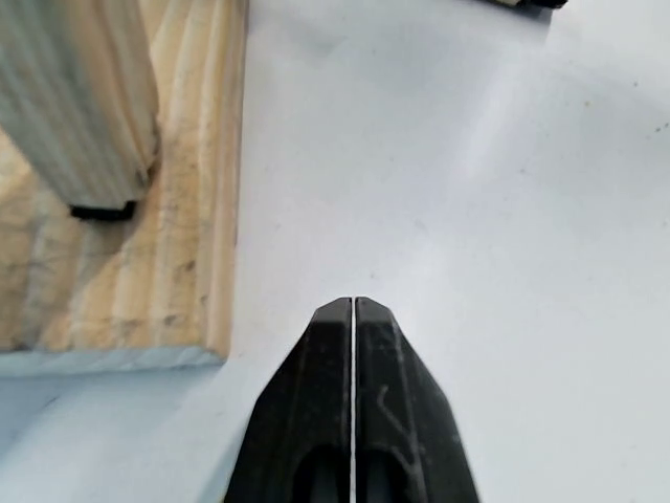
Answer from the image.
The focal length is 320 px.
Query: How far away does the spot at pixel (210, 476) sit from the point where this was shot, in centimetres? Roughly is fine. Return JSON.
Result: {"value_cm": 9}
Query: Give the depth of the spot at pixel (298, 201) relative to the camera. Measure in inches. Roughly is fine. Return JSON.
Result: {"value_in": 5}
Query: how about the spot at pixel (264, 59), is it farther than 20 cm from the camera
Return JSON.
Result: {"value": false}
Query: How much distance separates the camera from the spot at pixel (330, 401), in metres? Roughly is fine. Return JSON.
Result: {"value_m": 0.06}
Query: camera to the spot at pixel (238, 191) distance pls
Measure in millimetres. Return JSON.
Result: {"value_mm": 125}
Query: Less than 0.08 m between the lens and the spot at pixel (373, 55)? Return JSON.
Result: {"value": false}
